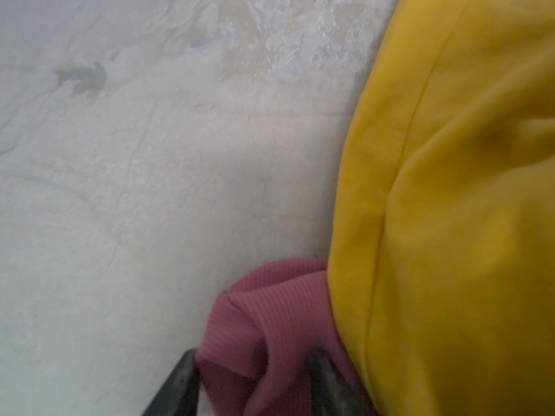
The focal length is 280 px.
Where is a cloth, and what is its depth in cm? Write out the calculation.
Location: (269, 321)
Edges: (205, 388), (342, 346)
Apparent span = √((342 - 205)² + (388 - 346)²) = 143 px
True span ≈ 4.7 cm
Depth = focal length × true span / apparent span = 280 × 4.7 / 143 = 9.2 cm
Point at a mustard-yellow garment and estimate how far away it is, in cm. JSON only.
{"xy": [487, 70], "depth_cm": 12.2}
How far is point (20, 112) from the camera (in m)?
0.122
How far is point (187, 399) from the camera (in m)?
0.079
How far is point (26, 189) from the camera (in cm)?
11.6
